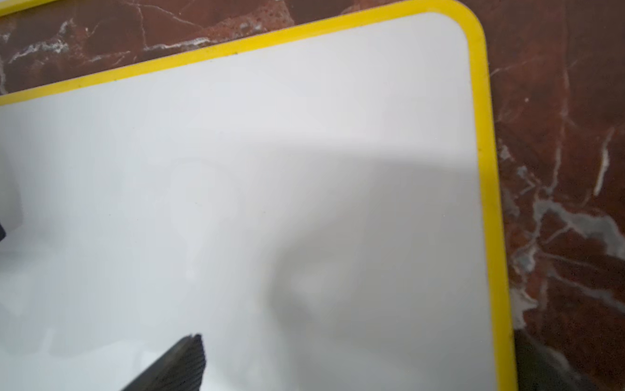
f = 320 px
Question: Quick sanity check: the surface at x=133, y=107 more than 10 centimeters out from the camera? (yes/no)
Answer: yes

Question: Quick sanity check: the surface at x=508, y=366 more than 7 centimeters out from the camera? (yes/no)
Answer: yes

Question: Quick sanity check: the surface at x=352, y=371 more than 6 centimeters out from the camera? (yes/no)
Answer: yes

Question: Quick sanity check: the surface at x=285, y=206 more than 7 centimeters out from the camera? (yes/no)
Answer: yes

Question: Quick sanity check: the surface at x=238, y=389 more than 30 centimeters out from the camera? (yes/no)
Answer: no

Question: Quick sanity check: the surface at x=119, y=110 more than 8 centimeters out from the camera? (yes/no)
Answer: yes

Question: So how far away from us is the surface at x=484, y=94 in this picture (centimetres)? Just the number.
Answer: 10.1

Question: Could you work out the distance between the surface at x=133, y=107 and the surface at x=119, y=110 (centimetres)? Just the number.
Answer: 1.0

